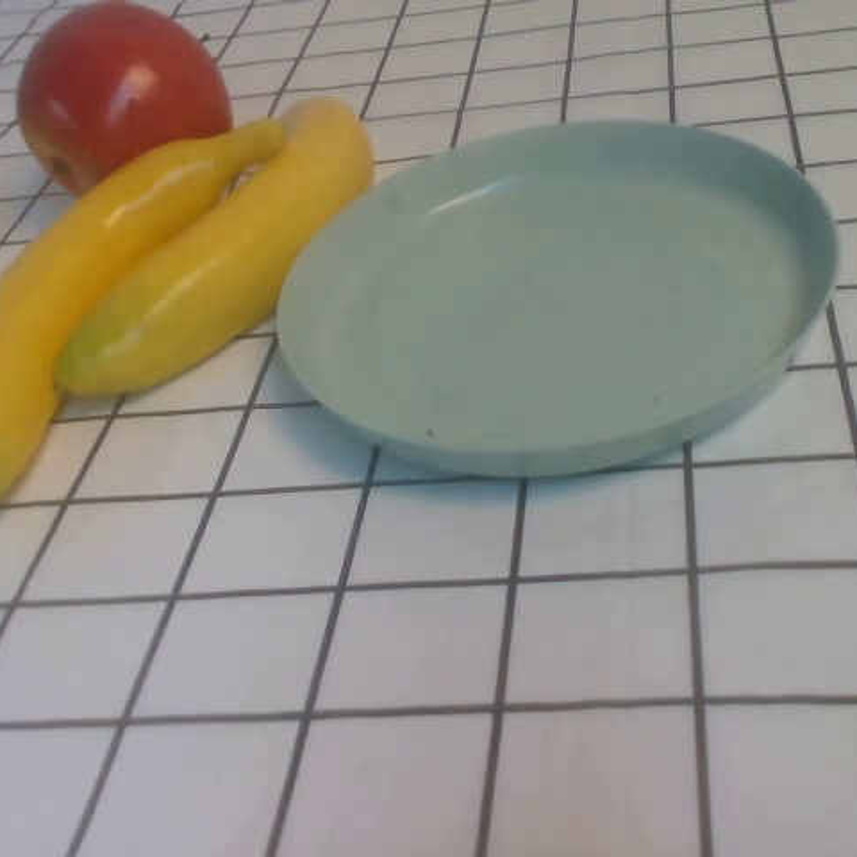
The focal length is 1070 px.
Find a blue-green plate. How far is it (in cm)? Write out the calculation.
Location: (559, 286)
Endpoints: (280, 346), (839, 253)
Size in the image = √((839 − 280)² + (346 − 253)²) = 567 px
Real size ≈ 18.4 cm
Depth = focal length × real size ÷ size in the image = 1070 × 18.4 ÷ 567 = 34.7 cm
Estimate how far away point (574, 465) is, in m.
0.305
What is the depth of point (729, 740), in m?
0.248
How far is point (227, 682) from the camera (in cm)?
27.7
